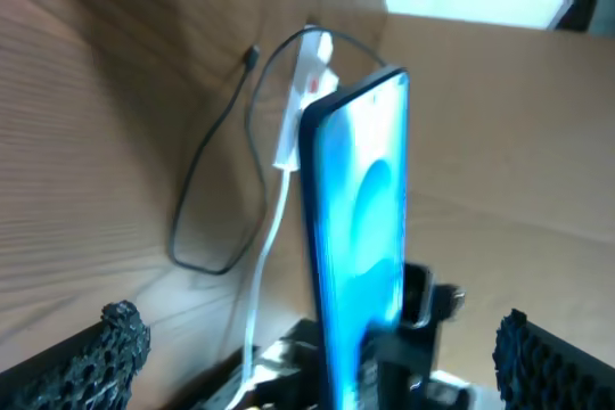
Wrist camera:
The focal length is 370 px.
Is the phone found on the right side of the jaws from the camera's view? (Y/N) Answer: Y
Given the gripper's current pointing direction, how far ahead of the fingertips is the phone? Report lengths in centimeters. Leave out the unit. Answer: 4.3
In this wrist-cam shot, should you move up or down to point straight at the phone? Answer: up
